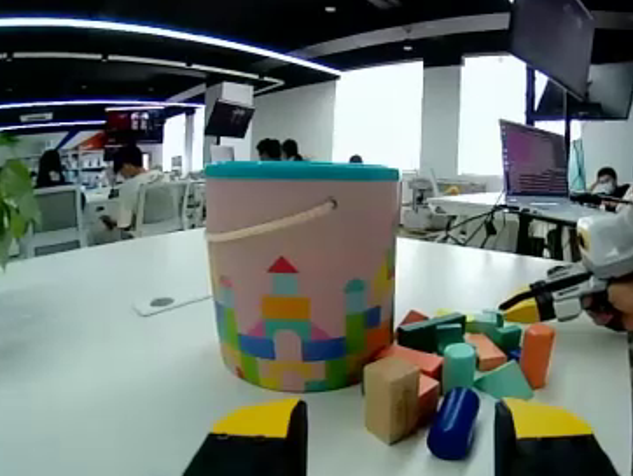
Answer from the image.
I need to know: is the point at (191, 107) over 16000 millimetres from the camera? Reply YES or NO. NO
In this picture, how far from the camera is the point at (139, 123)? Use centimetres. Around 307.9 centimetres.
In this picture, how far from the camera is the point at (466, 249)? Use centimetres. I'd estimate 87.2 centimetres.
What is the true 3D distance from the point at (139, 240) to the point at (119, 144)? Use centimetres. Around 254.4 centimetres, point to point.
